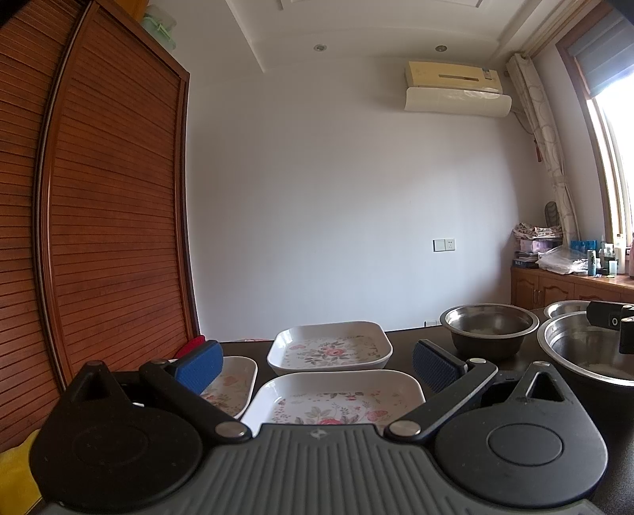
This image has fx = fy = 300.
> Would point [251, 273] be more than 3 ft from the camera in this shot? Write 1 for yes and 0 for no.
1
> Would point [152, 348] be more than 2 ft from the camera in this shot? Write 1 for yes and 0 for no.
1
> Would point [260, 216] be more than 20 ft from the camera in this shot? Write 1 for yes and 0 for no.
0
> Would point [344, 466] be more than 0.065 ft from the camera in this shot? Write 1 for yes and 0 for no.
1
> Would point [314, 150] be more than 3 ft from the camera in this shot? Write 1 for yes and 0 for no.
1
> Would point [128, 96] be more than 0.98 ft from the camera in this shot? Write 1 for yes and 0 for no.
1
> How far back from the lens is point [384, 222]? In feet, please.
~6.3 ft
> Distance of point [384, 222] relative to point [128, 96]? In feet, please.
~5.4 ft
